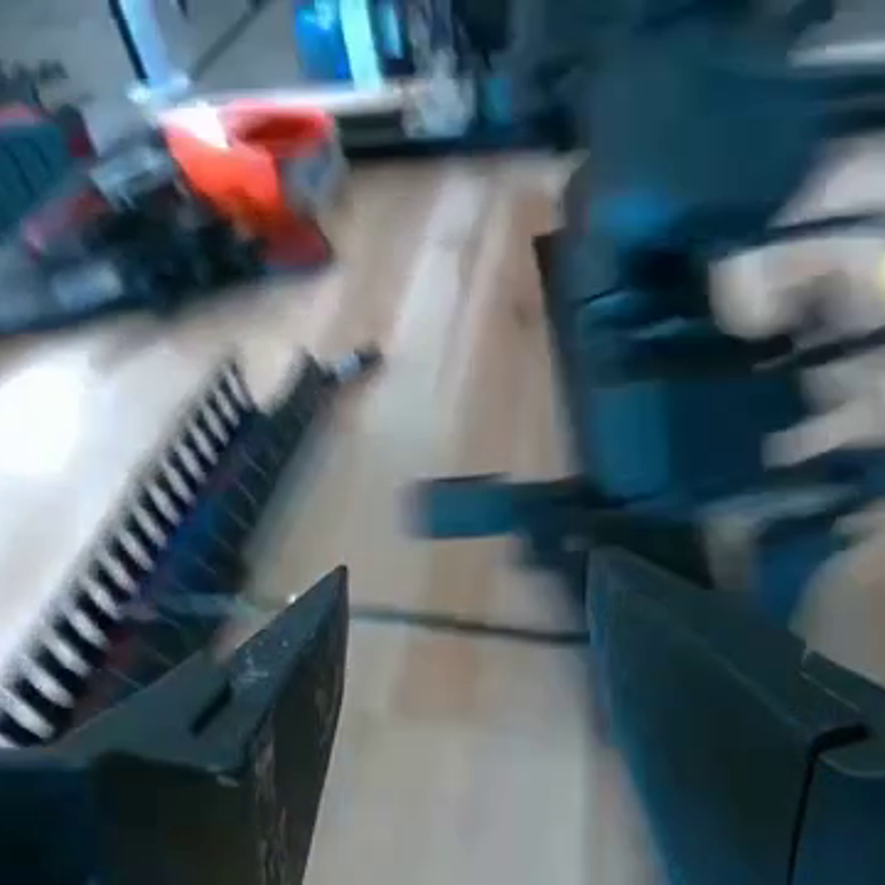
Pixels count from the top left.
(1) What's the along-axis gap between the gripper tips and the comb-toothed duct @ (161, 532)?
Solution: About 0.235 m, forward only.
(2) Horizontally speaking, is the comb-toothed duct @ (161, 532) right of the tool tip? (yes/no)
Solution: no
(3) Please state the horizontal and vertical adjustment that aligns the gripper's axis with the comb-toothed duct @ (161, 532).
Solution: It's 0.121 m to the left and 0.105 m down.
